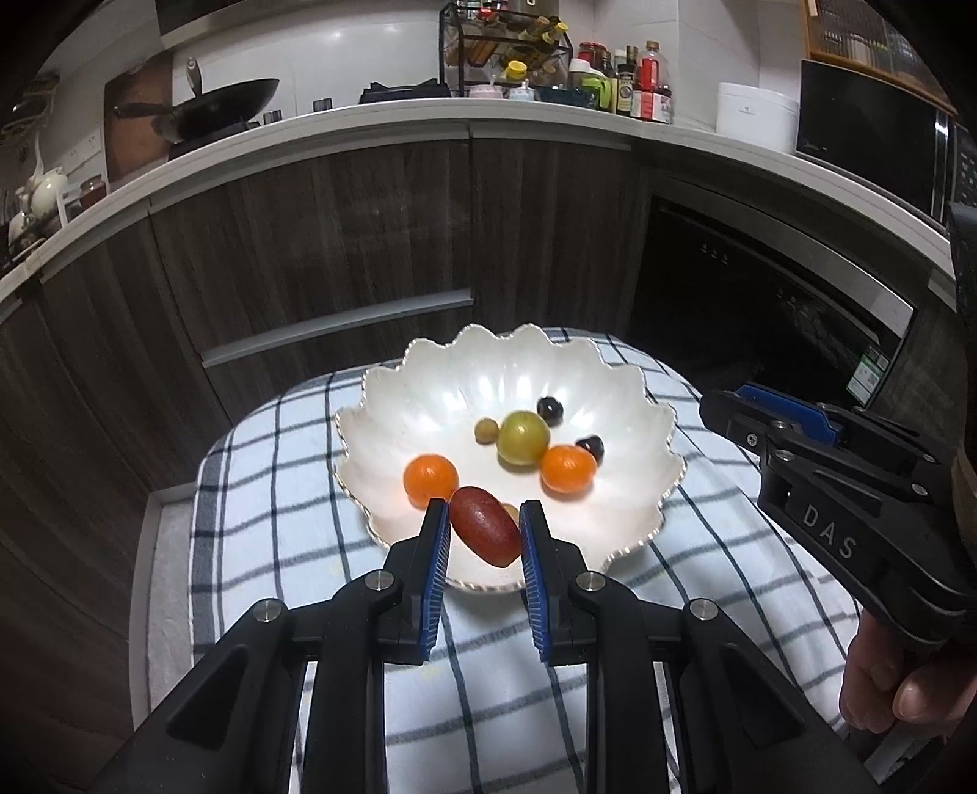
hey, quick one: if someone slid the green fruit at column 523, row 437 over to the oblong red fruit at column 485, row 531, would it be getting closer to the camera or farther from it?
Closer.

What is the depth of the white scalloped bowl at column 427, row 391 relative to the oblong red fruit at column 485, row 531, as seen from the camera: closer or farther?
Farther.

Which direction, right or left, gets the white scalloped bowl at column 427, row 391 over to the checked cloth at column 275, row 463?
Left.

If the robot picked up the green fruit at column 523, row 437, would it need to carry it left or right to reach the checked cloth at column 275, row 463?
Left.

would the oblong red fruit at column 485, row 531 travel farther from the camera or closer to it on its way to the small yellowish fruit at column 486, row 430?
Farther.

In terms of the image's left and right, which way does the small yellowish fruit at column 486, row 430 go to reach the checked cloth at column 275, row 463?
Left.

To get the checked cloth at column 275, row 463 over to the oblong red fruit at column 485, row 531, would it have to go right or left in the image?
Right.

